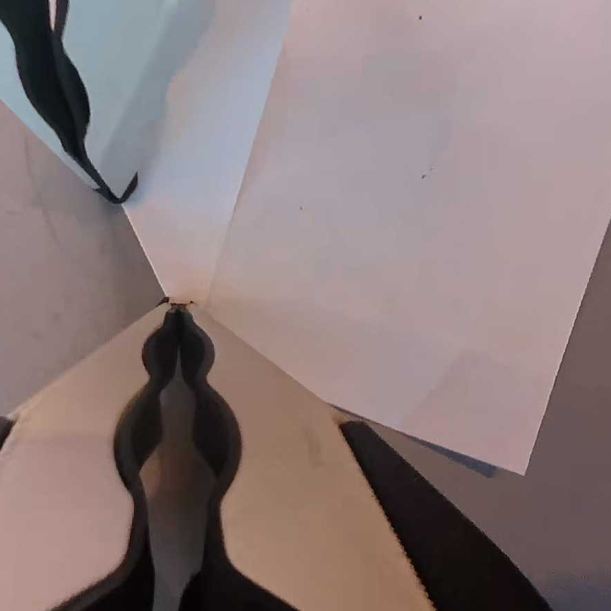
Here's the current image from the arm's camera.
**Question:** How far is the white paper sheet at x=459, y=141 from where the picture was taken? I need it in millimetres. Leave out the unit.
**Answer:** 173

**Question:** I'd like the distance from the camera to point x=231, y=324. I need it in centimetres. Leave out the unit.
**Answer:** 15.3

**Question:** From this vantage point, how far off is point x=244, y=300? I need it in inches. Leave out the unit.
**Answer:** 6.1

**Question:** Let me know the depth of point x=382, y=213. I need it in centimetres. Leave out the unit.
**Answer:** 16.6

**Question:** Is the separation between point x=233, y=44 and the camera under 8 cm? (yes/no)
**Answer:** no

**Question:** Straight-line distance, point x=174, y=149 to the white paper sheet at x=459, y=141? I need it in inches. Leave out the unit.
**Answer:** 3.1

